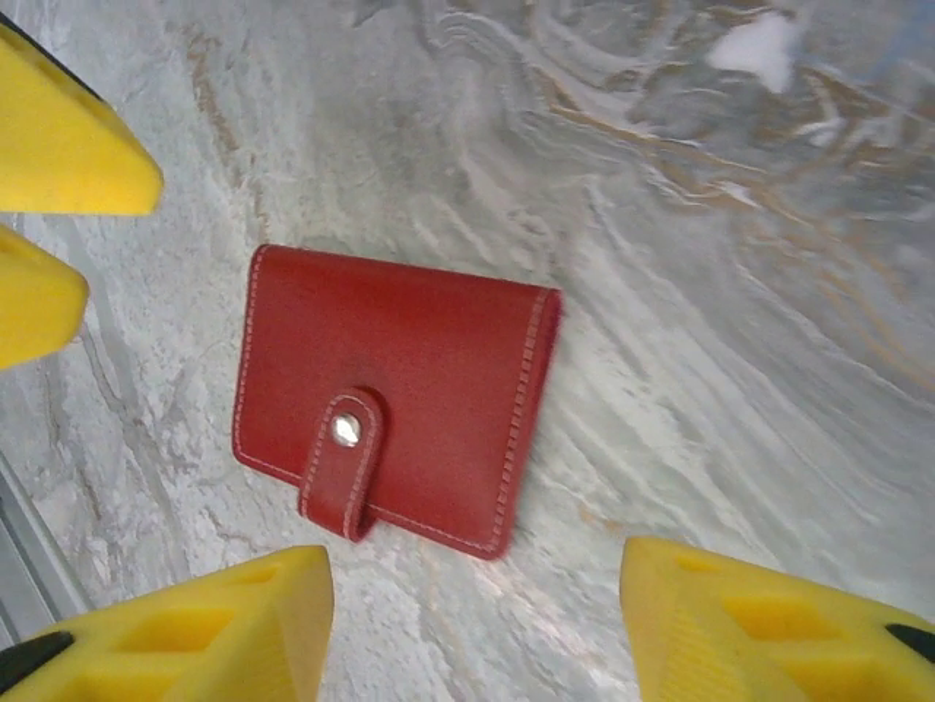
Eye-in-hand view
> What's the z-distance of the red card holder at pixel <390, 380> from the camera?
17 cm
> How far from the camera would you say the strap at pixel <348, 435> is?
17 cm
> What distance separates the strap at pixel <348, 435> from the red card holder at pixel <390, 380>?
2 cm
